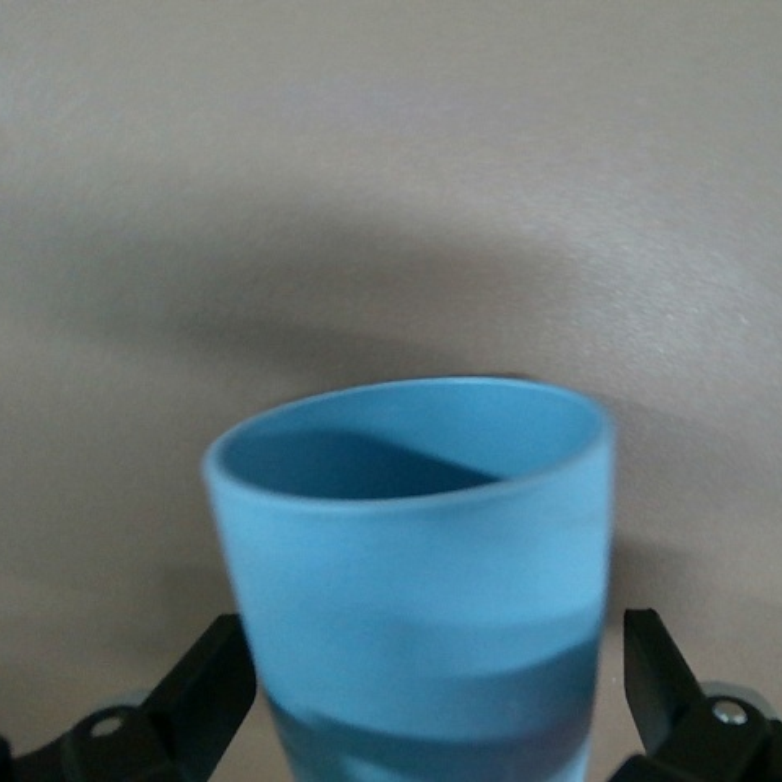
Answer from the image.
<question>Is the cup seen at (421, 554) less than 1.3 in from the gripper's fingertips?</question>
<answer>No</answer>
